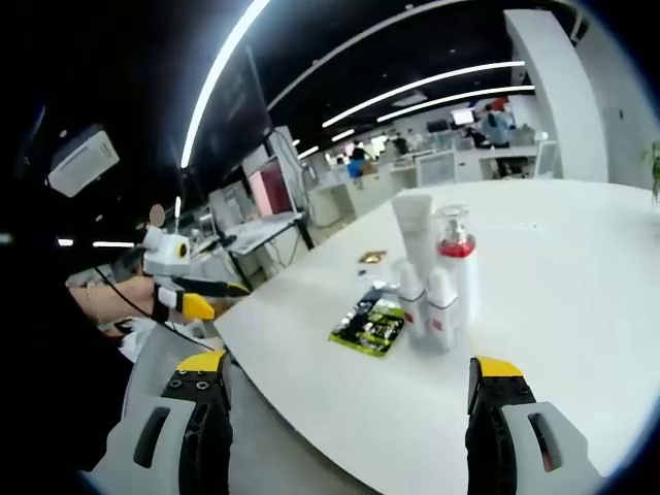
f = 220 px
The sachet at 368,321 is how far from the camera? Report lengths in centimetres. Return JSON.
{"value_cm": 34.8}

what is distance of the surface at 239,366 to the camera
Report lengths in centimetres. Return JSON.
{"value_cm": 34.4}

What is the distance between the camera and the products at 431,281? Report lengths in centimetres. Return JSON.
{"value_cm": 21.0}

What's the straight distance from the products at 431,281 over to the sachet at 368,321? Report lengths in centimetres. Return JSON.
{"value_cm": 16.8}

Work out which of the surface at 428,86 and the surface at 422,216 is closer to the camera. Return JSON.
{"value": "surface at 422,216"}

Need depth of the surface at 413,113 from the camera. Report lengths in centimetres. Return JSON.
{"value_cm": 424.2}

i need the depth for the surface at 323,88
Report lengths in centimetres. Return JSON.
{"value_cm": 333.2}

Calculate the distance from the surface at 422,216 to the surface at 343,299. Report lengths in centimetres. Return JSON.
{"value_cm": 26.2}

